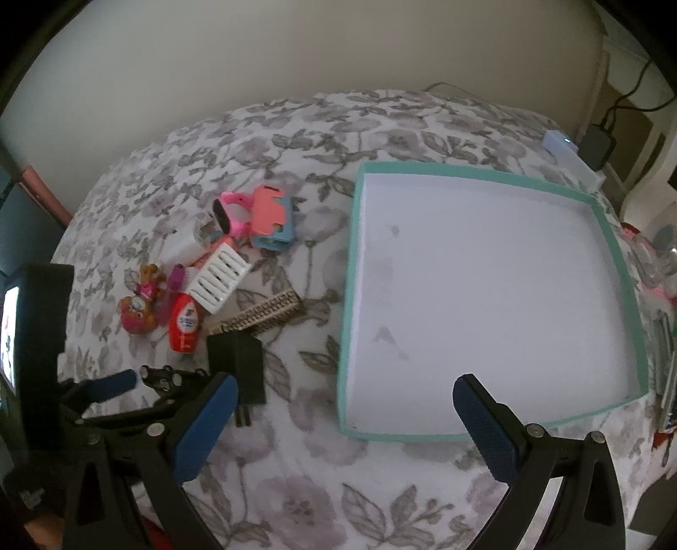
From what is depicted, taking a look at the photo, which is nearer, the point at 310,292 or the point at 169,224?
the point at 310,292

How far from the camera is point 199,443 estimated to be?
0.221 feet

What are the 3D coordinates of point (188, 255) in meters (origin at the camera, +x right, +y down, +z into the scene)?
(-0.141, -0.039, 0.207)

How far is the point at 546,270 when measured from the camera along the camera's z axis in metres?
0.186

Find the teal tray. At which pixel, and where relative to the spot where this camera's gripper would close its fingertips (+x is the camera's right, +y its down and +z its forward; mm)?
(351,262), offset (5, -61, 55)

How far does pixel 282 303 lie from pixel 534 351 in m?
0.201

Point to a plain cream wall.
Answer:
(296, 55)

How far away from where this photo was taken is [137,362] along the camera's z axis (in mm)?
210

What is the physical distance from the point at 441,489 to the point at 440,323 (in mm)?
124

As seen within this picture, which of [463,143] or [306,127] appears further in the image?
[306,127]

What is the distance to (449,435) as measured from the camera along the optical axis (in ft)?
0.447

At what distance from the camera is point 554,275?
183 millimetres

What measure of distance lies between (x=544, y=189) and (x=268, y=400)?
1.114 ft

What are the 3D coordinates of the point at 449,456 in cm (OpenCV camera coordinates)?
(7.4, 11.0, 14.6)

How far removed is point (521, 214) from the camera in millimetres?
214

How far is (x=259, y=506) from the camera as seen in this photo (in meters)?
0.144

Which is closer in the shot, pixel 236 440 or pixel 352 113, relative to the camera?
pixel 236 440

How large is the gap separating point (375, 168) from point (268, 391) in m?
0.219

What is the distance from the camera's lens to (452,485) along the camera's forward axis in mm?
136
